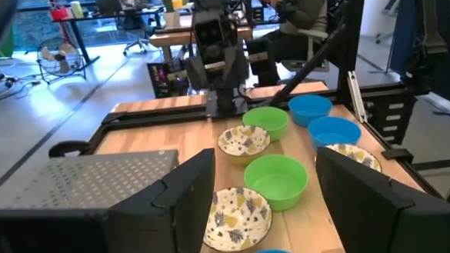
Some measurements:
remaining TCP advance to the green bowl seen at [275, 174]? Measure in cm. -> 35.8 cm
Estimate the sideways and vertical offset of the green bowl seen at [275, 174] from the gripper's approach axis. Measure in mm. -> 52 mm to the right, 240 mm down
